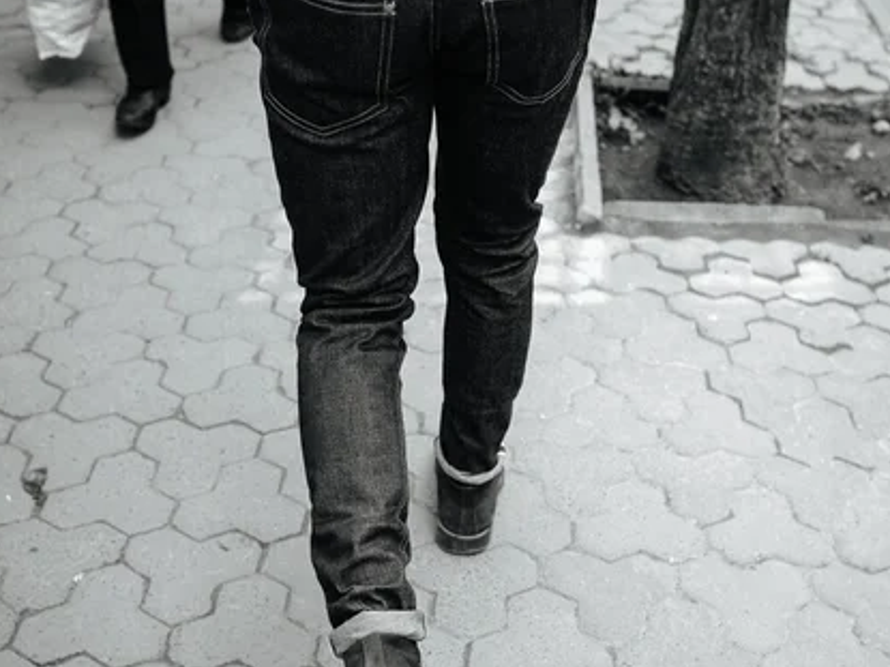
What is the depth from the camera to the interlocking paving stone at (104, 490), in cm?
262.5
